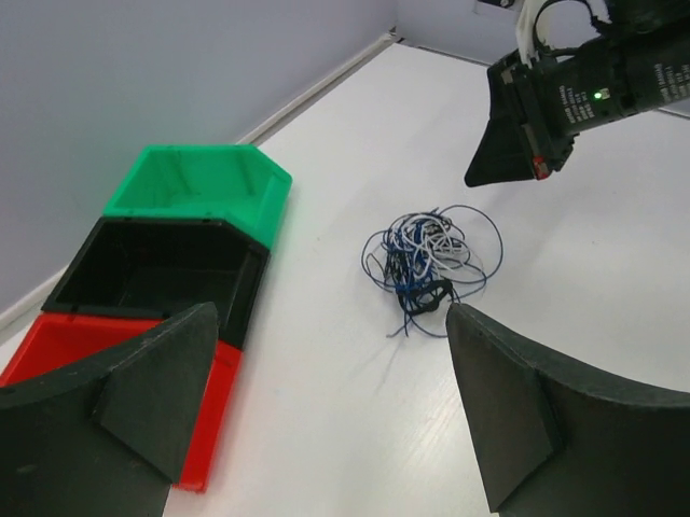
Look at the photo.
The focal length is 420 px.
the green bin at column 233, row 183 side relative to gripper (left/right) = left
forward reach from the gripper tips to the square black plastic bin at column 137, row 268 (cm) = 23
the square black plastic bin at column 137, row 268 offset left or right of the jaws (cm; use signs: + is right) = -24
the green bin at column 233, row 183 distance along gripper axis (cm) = 34
